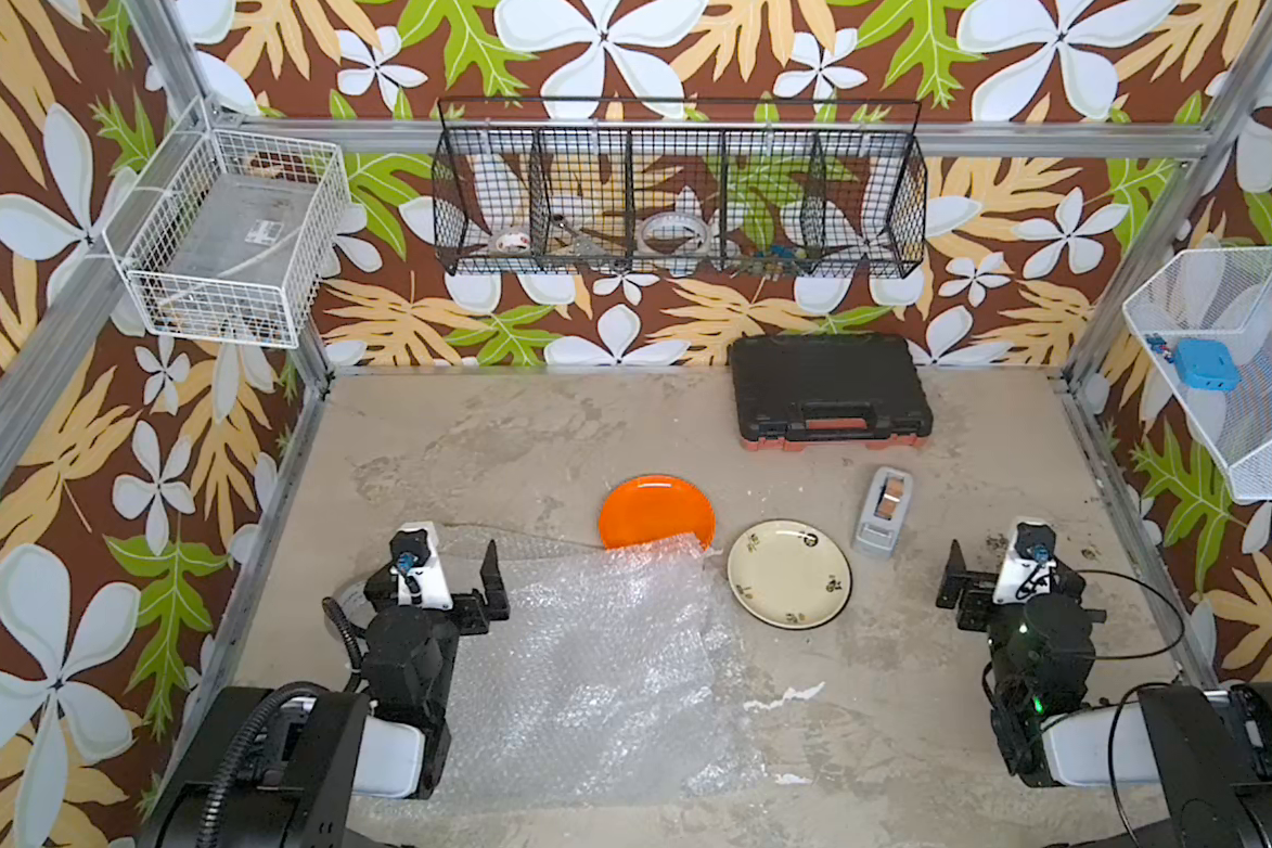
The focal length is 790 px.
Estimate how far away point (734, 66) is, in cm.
90.0
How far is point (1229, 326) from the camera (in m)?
0.946
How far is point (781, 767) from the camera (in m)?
0.859
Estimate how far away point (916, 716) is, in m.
0.901
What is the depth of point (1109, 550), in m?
1.040
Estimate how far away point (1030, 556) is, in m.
0.771
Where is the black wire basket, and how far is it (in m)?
(539, 188), 0.982 m
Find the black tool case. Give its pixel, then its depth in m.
(791, 390), 1.176 m
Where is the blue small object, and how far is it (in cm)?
(1210, 363), 87.4 cm
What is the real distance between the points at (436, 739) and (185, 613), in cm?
41.8
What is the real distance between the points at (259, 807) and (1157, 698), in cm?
55.0
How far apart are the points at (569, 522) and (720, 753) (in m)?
0.358
